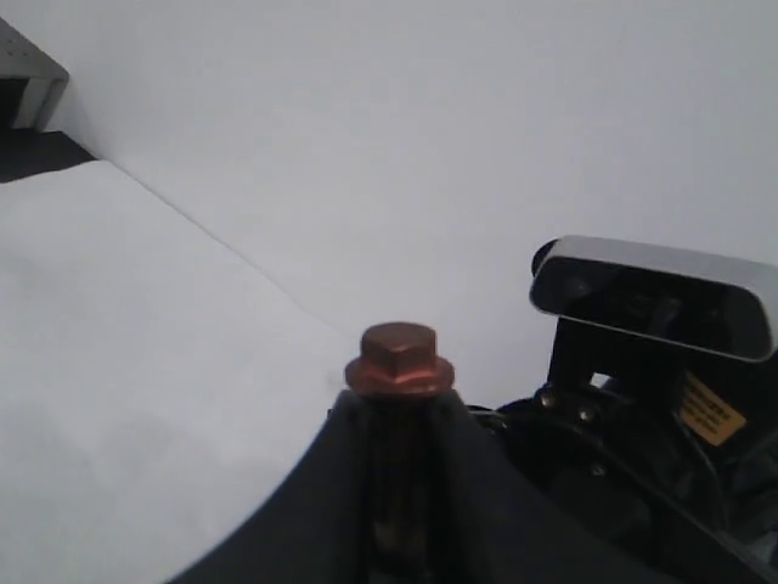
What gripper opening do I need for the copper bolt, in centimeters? 1.8 centimetres
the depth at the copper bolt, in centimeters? 10.7 centimetres
